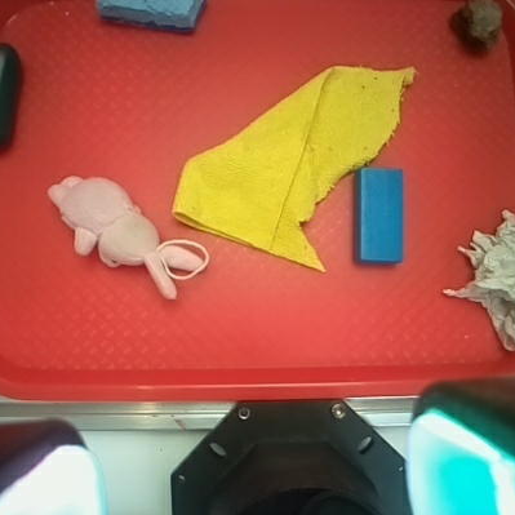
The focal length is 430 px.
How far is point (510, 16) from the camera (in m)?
0.29
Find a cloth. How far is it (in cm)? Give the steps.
Pixel: (292, 159)
Opposite edges: (241, 243), (331, 67)
Size in the image = sqrt((331 - 241)^2 + (243 - 67)^2) = 198 px
True size ≈ 13.1 cm
Depth = focal length * true size / size in the image = 430 * 13.1 / 198 = 28.4 cm
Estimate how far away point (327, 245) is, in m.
0.29
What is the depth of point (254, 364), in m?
0.28
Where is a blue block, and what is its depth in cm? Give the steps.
Pixel: (378, 213)
Opposite edges: (378, 168), (378, 263)
Size in the image = 263 - 168 = 95 px
True size ≈ 6.2 cm
Depth = focal length * true size / size in the image = 430 * 6.2 / 95 = 28.1 cm
